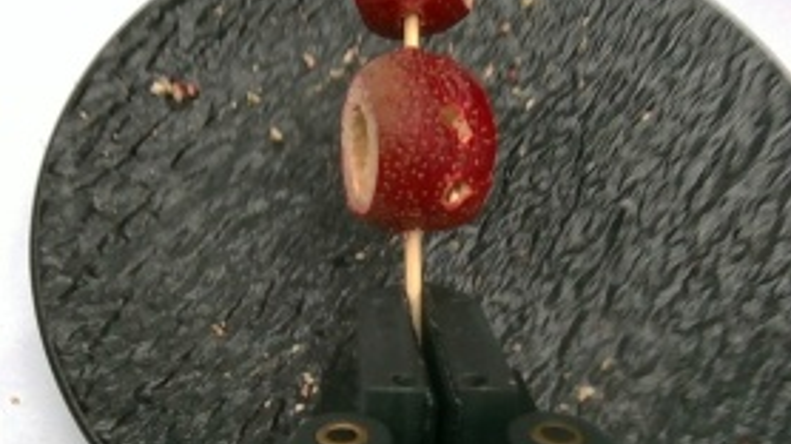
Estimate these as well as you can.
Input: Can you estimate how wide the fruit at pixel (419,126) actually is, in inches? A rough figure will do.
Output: 1 inch
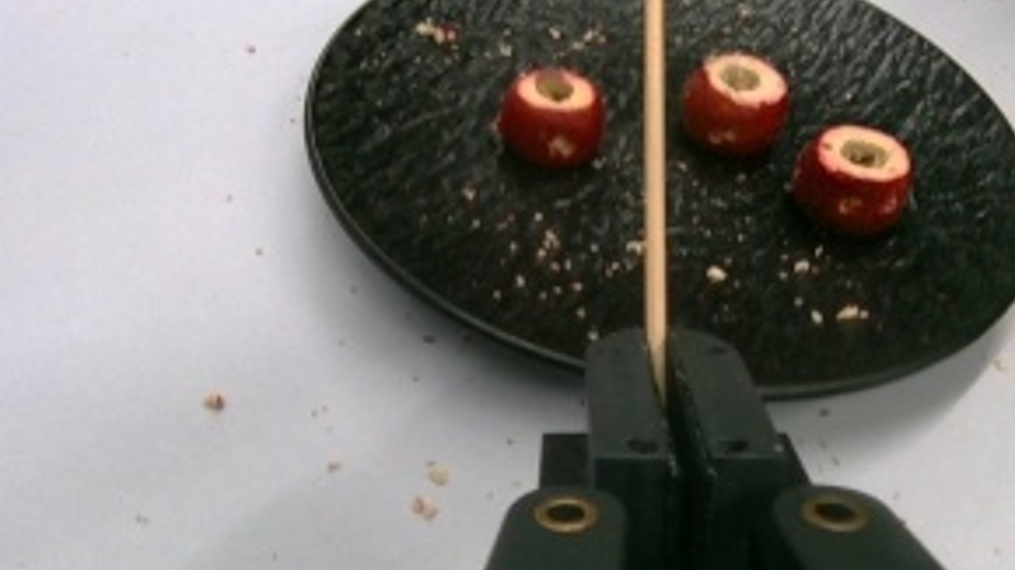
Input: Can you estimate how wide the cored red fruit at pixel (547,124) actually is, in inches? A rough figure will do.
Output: 1 inch
